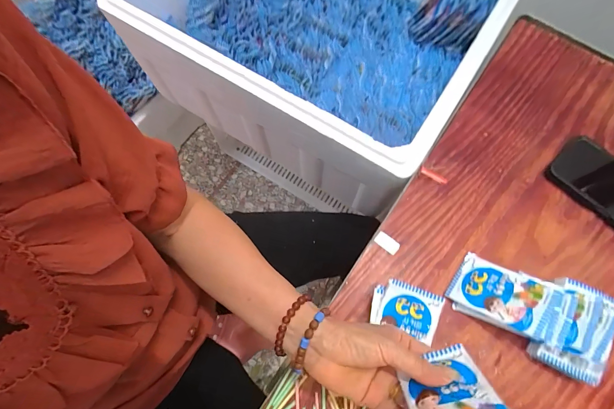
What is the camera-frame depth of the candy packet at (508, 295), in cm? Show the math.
Edge pixels: (451, 281), (571, 329)
Physical size across the line of sight ≈ 15.5 cm
Size in the image = sqrt((571 - 451)^2 + (329 - 281)^2) = 129 px
Focal length ≈ 300 px
Distance from the camera = focal length * physical size / size in the image = 300 * 15.5 / 129 = 36.0 cm
